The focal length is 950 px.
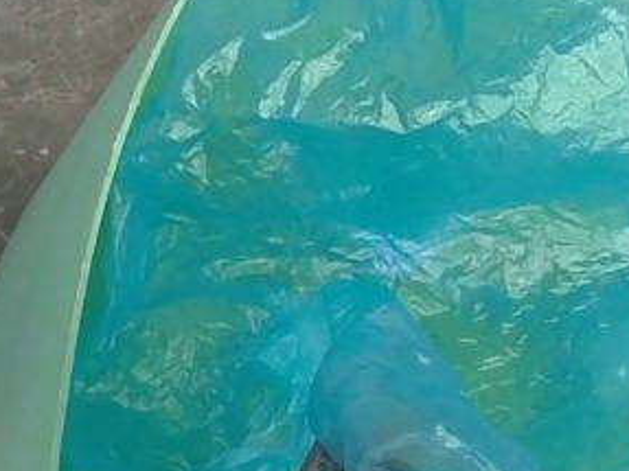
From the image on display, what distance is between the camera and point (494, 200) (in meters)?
0.23

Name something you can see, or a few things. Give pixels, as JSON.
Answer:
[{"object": "mint-green trash bin", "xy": [20, 410]}]

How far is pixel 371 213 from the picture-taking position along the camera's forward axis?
225 millimetres

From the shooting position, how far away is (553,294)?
0.755 ft

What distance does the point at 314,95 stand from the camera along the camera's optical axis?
222 millimetres

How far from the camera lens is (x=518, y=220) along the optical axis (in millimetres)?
230

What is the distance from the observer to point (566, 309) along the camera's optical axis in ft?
0.75

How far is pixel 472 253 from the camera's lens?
230mm

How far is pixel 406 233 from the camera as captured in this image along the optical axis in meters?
0.23

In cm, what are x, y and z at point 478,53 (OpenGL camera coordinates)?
(3.9, 4.3, -22.7)
